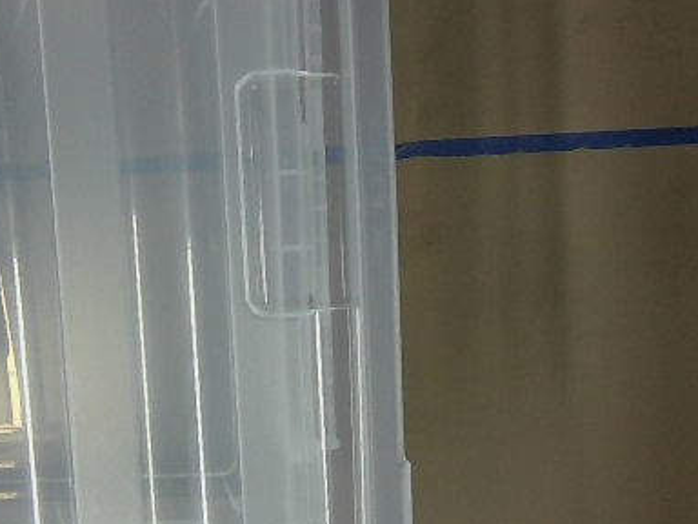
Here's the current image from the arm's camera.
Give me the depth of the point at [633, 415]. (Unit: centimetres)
49.6 cm
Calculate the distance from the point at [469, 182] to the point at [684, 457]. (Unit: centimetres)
20.6 cm
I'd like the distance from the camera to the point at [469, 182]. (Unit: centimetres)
48.1 cm
